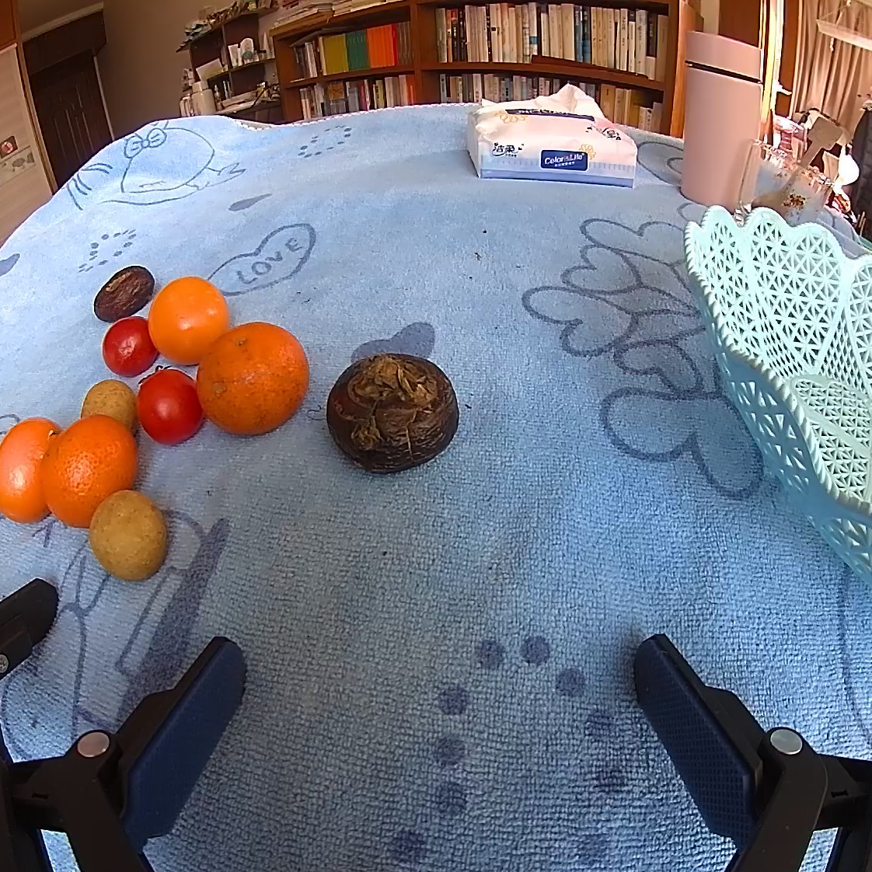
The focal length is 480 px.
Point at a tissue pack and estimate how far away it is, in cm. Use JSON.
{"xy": [554, 151], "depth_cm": 27.4}
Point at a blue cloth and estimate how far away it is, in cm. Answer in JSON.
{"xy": [518, 543], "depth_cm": 12.8}
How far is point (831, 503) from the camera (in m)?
0.076
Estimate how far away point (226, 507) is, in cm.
13.8
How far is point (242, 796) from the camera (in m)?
0.088
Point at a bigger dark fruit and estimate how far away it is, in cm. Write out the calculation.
Location: (392, 413)
Endpoints: (329, 432), (454, 390)
Span in pixels = sqrt((454 - 329)^2 + (432 - 390)^2) = 132 px
True span ≈ 3.9 cm
Depth = focal length * true span / span in pixels = 480 * 3.9 / 132 = 14.2 cm
